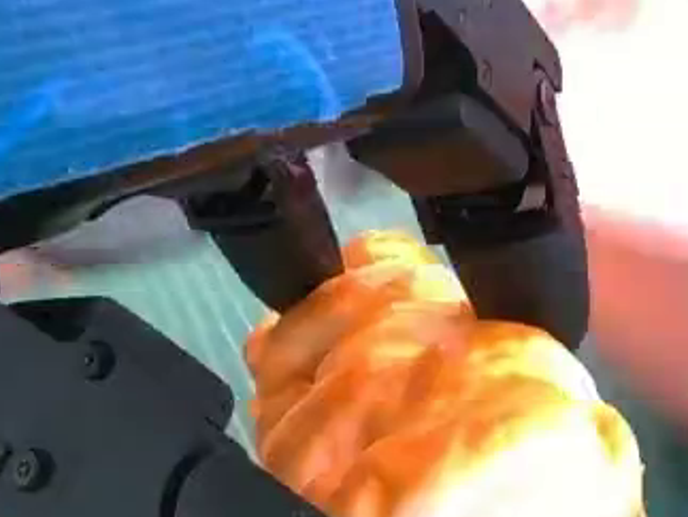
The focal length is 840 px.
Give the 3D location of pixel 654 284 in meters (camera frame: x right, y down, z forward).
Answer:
(0.067, 0.005, 0.174)

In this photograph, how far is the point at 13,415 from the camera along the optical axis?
7.4cm

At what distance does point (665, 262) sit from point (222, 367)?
0.682ft

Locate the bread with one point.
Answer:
[448, 447]

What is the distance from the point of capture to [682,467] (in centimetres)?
23.2

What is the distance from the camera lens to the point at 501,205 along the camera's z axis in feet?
0.404

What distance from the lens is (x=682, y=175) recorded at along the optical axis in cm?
29.3

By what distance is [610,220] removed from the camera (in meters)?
0.175

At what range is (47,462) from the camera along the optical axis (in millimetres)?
76

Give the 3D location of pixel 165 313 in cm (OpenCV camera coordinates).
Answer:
(-8.1, 2.6, 39.0)

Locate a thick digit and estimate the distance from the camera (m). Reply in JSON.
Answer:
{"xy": [130, 462], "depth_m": 0.082}

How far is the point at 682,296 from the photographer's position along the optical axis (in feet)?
0.556

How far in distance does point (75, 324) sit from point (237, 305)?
0.302m

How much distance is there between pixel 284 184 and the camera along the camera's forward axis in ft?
0.474
